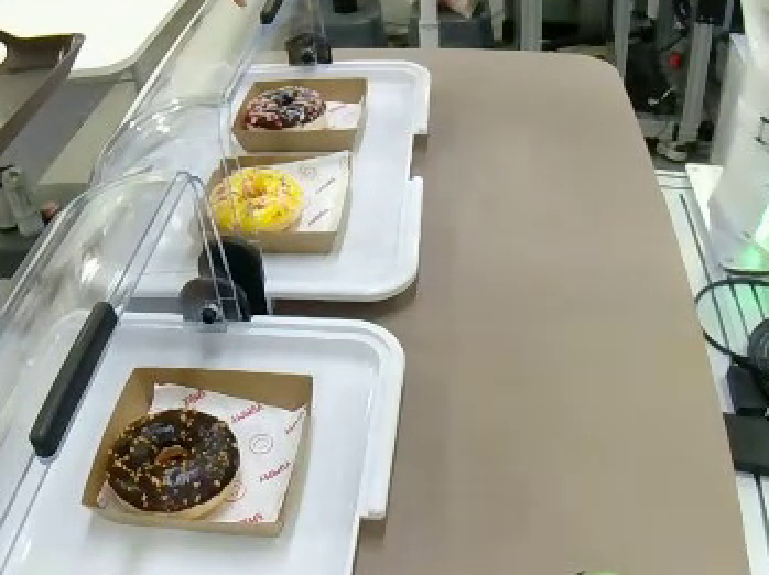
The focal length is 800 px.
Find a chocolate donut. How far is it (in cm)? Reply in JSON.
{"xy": [177, 457], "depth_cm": 55.0}
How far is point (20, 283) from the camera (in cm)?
49.8
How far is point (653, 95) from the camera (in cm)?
243.0
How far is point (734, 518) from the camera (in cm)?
49.2
